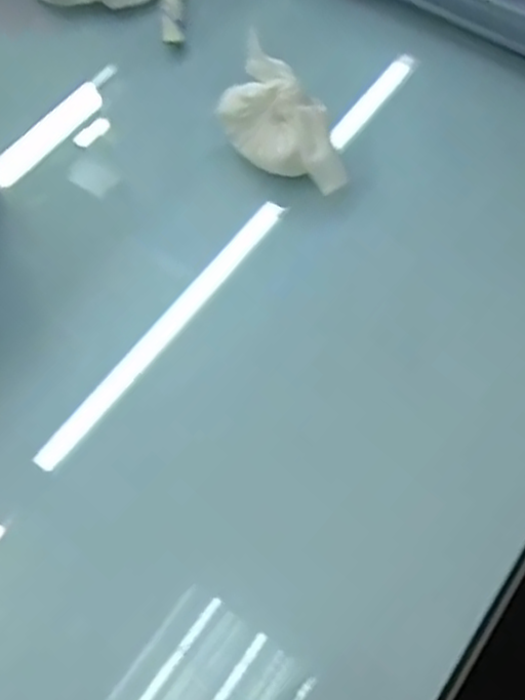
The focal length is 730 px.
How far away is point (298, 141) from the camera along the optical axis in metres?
0.370

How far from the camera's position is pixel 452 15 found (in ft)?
1.366

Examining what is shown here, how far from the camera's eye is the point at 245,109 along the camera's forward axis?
373 mm

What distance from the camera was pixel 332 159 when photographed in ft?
1.218

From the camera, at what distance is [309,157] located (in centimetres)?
37.2

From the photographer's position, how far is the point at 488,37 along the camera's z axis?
1.348 feet

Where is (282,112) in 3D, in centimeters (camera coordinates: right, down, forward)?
(1.0, -12.1, 37.1)

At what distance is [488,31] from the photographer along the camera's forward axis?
1.340 ft

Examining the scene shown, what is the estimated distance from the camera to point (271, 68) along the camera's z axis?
1.220ft

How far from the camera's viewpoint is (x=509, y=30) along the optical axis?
0.400 metres
